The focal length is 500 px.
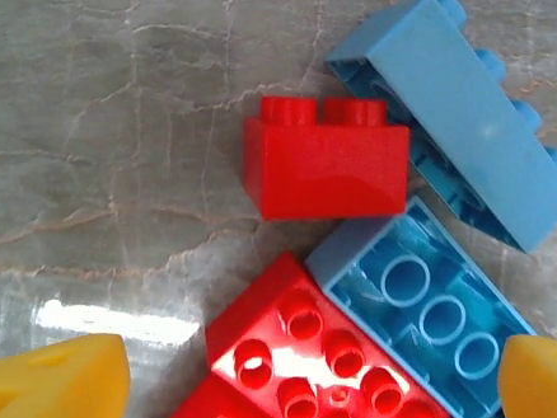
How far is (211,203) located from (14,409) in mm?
71

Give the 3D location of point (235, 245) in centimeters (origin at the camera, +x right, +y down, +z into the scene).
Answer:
(-1.1, 1.0, 13.5)

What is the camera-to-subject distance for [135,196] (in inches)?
5.00

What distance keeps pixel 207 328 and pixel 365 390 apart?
0.045 meters

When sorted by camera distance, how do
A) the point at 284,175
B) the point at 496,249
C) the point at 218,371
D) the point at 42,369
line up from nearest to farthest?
the point at 42,369 < the point at 284,175 < the point at 218,371 < the point at 496,249

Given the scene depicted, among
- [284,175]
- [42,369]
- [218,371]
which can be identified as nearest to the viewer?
[42,369]

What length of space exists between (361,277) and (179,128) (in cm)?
5.9

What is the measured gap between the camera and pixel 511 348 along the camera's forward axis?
9.0 centimetres

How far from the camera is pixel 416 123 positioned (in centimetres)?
10.9

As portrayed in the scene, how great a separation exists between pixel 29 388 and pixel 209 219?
2.55 inches

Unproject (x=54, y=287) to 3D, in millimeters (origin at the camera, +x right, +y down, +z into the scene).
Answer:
(-56, 19, 129)

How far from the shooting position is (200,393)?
135 millimetres

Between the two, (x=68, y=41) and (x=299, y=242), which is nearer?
(x=68, y=41)

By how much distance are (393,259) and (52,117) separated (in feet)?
0.289

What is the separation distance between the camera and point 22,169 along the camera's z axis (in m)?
0.121

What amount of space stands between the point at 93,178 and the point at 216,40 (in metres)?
0.045

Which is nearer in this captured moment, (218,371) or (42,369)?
(42,369)

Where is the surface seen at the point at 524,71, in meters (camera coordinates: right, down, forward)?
(0.072, -0.040, 0.139)

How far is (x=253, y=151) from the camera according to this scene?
0.113 meters

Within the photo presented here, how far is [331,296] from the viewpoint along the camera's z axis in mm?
119

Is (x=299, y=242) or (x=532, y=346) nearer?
(x=532, y=346)

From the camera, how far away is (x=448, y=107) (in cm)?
10.4

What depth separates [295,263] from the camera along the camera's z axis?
0.129 m
